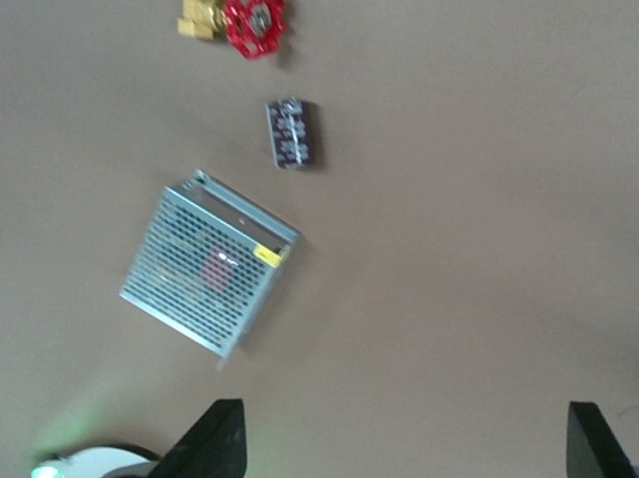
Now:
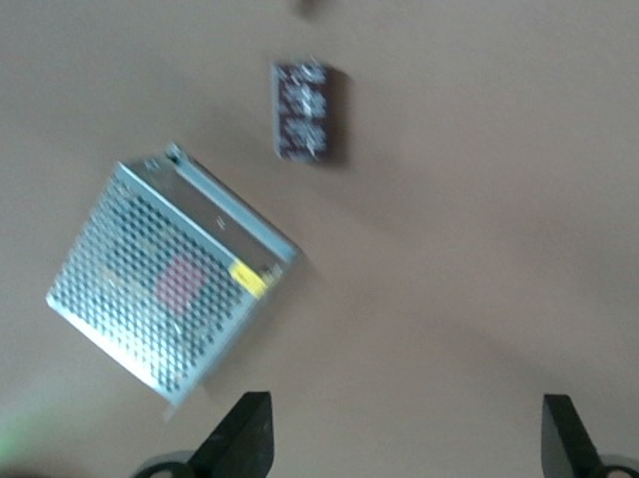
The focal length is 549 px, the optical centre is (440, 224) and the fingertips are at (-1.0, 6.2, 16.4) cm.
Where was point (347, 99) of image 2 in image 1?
[320, 122]
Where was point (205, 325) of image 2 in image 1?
[240, 293]
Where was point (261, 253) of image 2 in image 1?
[273, 238]
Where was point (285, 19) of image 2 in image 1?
[270, 72]
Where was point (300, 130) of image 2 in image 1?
[291, 147]
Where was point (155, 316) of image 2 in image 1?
[202, 293]
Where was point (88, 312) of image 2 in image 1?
[152, 298]
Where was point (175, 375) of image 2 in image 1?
[222, 334]
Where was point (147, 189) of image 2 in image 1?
[188, 203]
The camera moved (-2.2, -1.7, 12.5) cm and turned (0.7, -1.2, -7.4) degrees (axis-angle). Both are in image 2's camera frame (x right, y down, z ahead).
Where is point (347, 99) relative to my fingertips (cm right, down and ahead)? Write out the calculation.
In image 1: (320, 122)
Lens distortion: small, but the parallax is too slight for a reliable depth
Estimated depth ≈ 28.9 cm
Right of the camera = (x − centre x) × depth ÷ focal length = (347 − 440) × 28.9 ÷ 549 = -4.9 cm
Down from the camera = (y − centre y) × depth ÷ focal length = (99 − 224) × 28.9 ÷ 549 = -6.6 cm
Offset = (right, down, depth) − fingertips = (-4.9, -6.6, 28.9) − (-1.0, 6.2, 16.4) = (-3.9, -12.8, 12.5) cm
Would the fingertips close on that exact spot? no
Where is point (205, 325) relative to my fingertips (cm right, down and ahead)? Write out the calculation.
In image 1: (240, 293)
Lens distortion: small
Without the rotation = (240, 293) rotated by (-0.7, 1.2, 7.4) degrees = (245, 274)
Shift in y = 274 − 325 = -51 px
Pixels from centre = 274 − 224 = 50 px
Depth = (focal length × move down − pixels from centre × move ahead) ÷ shift = (549 × (-1.7) − 50 × 12.5) ÷ (-51) = (-933.3 − 625) ÷ (-51) = -1558.3 ÷ (-51) = 30.6 cm
Right of the camera = (x − centre x) × depth ÷ focal length = (205 − 440) × 30.6 ÷ 549 = -13.1 cm
Down from the camera = (y − centre y) × depth ÷ focal length = (325 − 224) × 30.6 ÷ 549 = 5.6 cm
Offset = (right, down, depth) − fingertips = (-13.1, 5.6, 30.6) − (-1.0, 6.2, 16.4) = (-12.1, -0.6, 14.2) cm
Would the fingertips close on that exact spot? no
